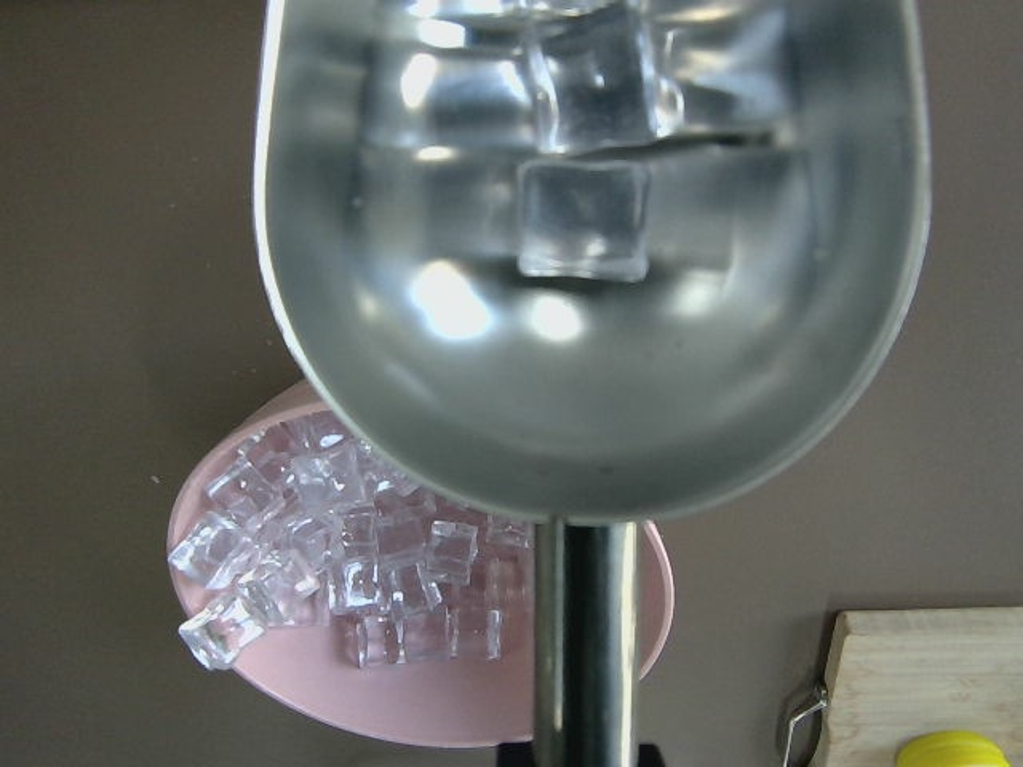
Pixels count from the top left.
- the ice at (581, 208) width: 0.021 meters.
- the ice at (581, 208) depth from viewpoint: 0.124 meters.
